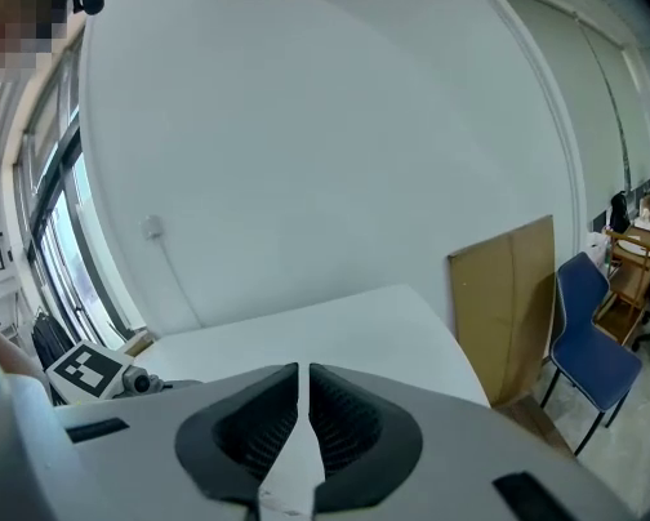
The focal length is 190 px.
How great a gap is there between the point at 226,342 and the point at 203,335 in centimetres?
20.2

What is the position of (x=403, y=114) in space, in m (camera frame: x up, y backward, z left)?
(0.490, -0.554, -0.268)

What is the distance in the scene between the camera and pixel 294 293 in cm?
71.6

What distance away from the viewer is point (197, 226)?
657mm

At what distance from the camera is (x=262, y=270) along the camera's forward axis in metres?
0.697

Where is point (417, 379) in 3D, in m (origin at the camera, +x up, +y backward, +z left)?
(-0.161, -0.228, -0.129)

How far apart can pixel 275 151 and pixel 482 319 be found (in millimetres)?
1051

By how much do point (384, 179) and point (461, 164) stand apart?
0.298m

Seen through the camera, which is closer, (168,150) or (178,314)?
(168,150)

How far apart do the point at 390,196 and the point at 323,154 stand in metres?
0.259

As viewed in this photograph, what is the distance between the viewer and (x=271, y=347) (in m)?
0.431

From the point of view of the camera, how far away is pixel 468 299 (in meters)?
0.691

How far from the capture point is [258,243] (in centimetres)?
67.1

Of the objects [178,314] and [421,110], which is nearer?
[421,110]

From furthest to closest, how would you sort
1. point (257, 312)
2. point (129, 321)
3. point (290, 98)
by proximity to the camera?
point (129, 321), point (257, 312), point (290, 98)

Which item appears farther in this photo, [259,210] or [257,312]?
[257,312]

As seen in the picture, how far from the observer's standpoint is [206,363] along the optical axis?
0.435 m

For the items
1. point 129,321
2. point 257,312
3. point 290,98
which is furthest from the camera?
point 129,321

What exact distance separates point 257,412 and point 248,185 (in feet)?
2.251

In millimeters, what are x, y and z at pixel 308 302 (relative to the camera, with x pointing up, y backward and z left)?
(-159, -720, 60)

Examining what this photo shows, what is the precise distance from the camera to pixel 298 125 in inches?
22.41

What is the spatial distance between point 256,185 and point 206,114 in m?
0.352

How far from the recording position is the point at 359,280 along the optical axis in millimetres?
698
